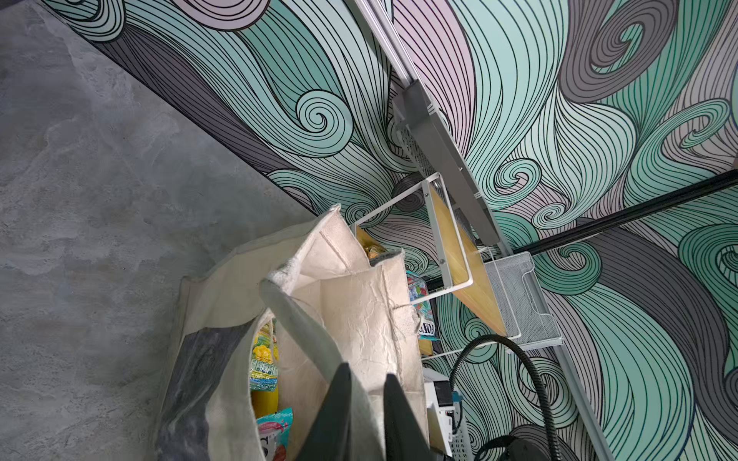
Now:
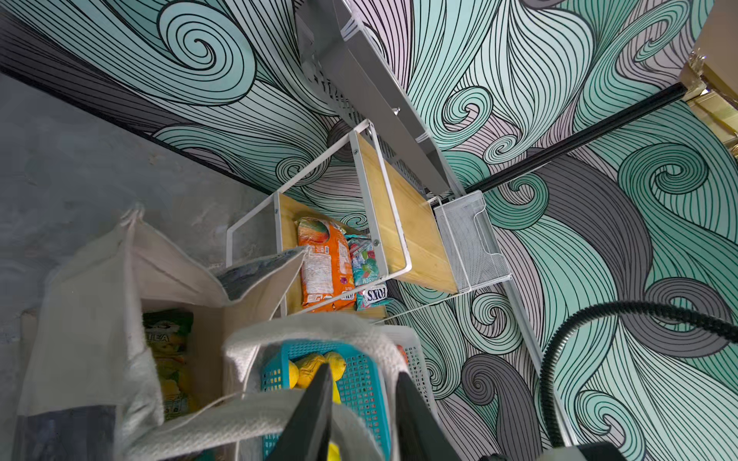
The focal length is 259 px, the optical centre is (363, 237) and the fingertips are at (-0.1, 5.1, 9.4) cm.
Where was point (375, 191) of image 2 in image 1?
[442, 225]
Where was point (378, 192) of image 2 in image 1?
[444, 226]
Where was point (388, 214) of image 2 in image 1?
[451, 244]
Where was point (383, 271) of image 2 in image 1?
[447, 283]
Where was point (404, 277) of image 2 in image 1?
[464, 295]
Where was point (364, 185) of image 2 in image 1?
[433, 220]
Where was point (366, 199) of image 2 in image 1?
[434, 231]
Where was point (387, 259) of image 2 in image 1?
[451, 273]
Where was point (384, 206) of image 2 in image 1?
[449, 237]
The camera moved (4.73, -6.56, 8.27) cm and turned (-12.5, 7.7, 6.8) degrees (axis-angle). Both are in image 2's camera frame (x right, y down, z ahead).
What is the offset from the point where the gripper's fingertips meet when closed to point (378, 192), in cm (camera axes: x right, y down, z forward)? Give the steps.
Match in image 1: (444, 226)
Lens distortion: small, but non-square pixels can throw off triangulation
Estimated depth ~ 34.1 cm
Right of the camera ~ 2.0 cm
Down from the camera ~ -5.5 cm
From the fingertips = (right, down, depth) - fingertips = (2.0, -5.5, 34.1) - (-0.1, 5.1, 9.4) = (2.1, -10.6, 24.7) cm
Between the fingers? no
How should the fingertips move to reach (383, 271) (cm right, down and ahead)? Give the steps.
Match in image 1: (447, 283)
Lens distortion: small
With the camera's turn undone = (447, 283) rotated by (12.5, -7.7, -6.8) degrees = (411, 218)
Disparity in y = 218 - 271 = -53 px
Pixels from centre = 218 - 237 = -19 px
Depth = (focal length * move down - pixels from centre * move ahead) / disparity = (259 * (-6.56) - (-19) * 8.27) / (-53) = (-1699.04 - (-157.13)) / (-53) = -1541.91 / (-53) = 29.1 cm
Right of the camera ~ 2.3 cm
Down from the camera ~ 3.5 cm
From the fingertips = (right, down, depth) - fingertips = (2.3, 3.5, 29.1) - (-0.1, 5.1, 9.4) = (2.4, -1.6, 19.7) cm
Between the fingers? no
